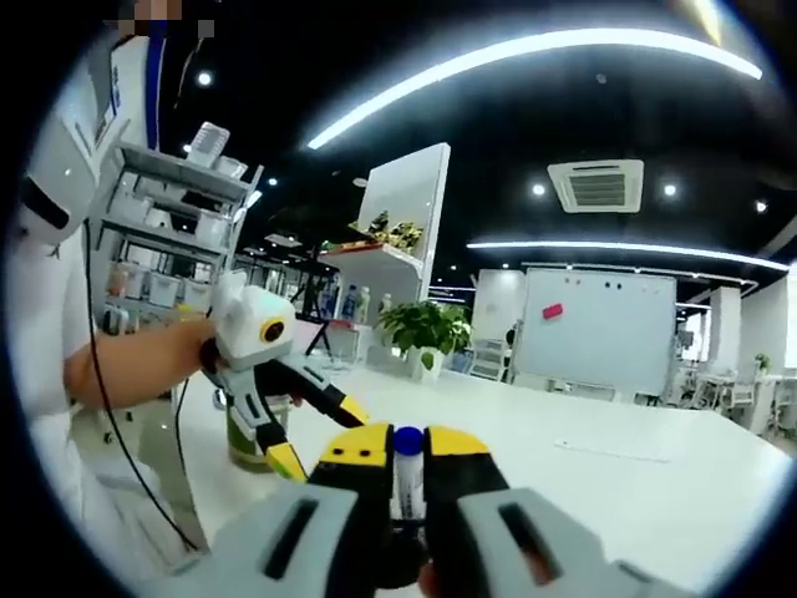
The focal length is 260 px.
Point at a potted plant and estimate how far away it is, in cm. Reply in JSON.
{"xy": [427, 330], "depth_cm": 96.5}
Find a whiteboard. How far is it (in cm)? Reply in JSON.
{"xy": [610, 336], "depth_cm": 102.9}
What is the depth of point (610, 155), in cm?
183.0
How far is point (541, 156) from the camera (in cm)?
231.3
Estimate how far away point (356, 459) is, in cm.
7.2
